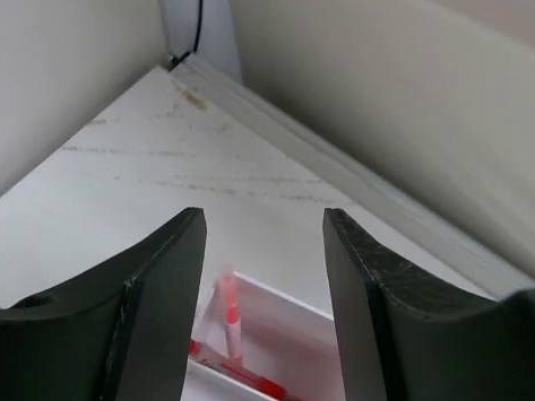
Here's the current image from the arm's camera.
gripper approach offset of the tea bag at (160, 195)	not visible
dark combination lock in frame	no
